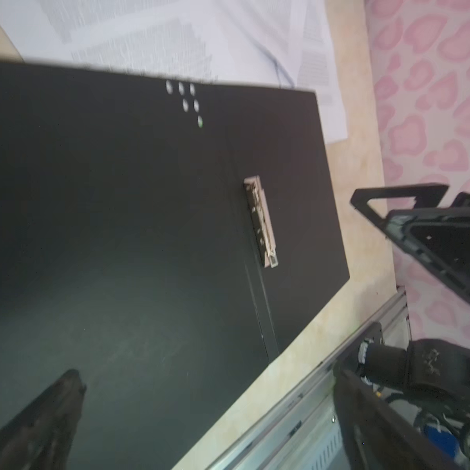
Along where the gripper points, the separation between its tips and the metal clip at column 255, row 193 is 0.23 m.
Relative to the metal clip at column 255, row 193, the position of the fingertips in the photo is lower.
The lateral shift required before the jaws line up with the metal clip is 0.06 m to the right.
